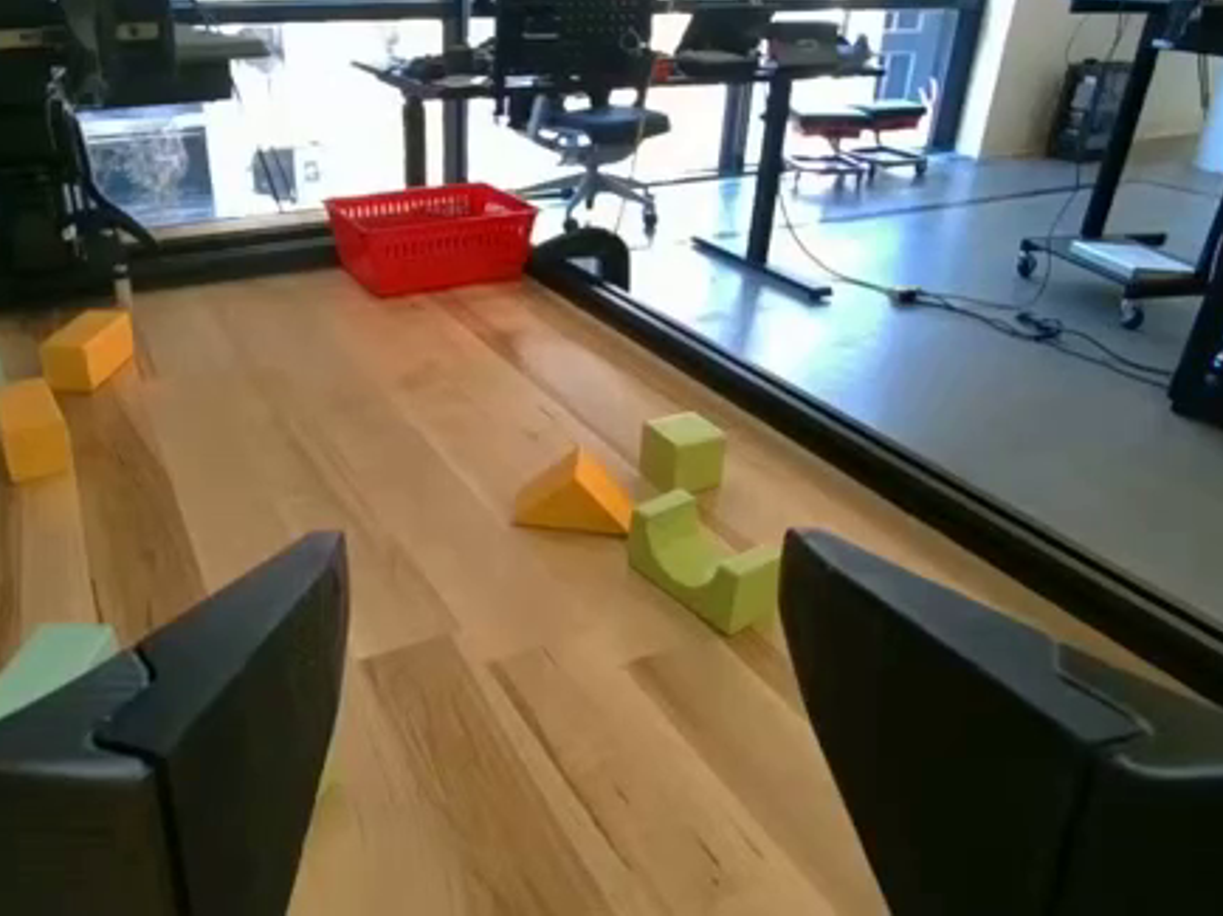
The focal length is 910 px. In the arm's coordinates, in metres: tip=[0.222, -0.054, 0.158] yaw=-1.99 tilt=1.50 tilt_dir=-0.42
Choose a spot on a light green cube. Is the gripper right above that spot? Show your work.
Light green cube: pixel (680, 438)
Going straight down, the gripper lands: below the image
Offset right in the image ≈ 0.086 m
Offset up in the image ≈ 0.311 m
Image right, in the arm's axes = (cos(yaw), sin(yaw)) = (cos(-1.99), sin(-1.99)) = (-0.407, -0.913)
Image up, in the arm's axes = (-sin(yaw), cos(yaw)) = (0.913, -0.407)
Move = offset right × image right + offset up × image up = 0.086 × (-0.407, -0.913) + 0.311 × (0.913, -0.407) = (0.249, -0.205) m
New position = tip + move = (0.222, -0.054) + (0.249, -0.205) = (0.471, -0.259) m
Length of the move = √(0.249² + (-0.205)²) = 0.323 m
Lined up (within 0.02 m)? 0.323 ≥ 0.02, so no
